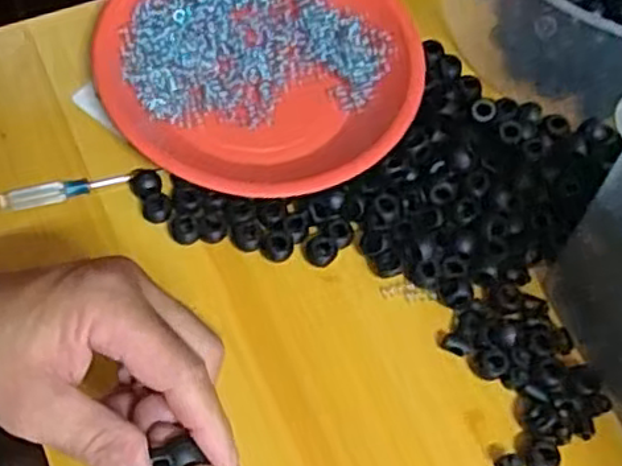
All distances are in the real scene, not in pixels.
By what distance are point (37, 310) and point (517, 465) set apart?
0.254 metres

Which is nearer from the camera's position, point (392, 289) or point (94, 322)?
point (94, 322)

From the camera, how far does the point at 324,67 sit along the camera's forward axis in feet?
1.672

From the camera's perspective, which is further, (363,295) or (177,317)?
(363,295)

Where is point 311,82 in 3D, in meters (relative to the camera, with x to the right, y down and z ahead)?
(-0.003, -0.094, 0.507)

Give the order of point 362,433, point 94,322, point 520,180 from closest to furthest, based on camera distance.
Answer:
point 94,322
point 362,433
point 520,180

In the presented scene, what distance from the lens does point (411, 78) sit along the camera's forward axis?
0.495 metres

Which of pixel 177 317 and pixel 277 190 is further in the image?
pixel 277 190

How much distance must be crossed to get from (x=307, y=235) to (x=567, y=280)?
0.458ft

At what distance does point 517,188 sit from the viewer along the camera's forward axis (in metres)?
0.476

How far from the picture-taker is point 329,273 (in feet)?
1.474

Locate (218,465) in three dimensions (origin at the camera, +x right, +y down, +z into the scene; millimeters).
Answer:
(-37, 93, 306)

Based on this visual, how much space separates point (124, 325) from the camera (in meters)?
0.293

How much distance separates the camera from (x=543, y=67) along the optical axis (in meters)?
0.531

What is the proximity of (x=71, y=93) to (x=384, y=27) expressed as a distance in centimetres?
20.1

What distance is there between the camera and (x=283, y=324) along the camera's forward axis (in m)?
0.431

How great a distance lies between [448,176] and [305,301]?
10.8 centimetres

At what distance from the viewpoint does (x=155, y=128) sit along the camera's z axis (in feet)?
1.534

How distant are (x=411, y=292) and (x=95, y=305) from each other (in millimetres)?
209

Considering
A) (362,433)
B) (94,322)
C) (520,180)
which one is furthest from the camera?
(520,180)

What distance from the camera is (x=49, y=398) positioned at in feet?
0.946

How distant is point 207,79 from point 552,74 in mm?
216

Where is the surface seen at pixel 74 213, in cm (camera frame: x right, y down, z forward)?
(-13.8, -1.2, 44.1)
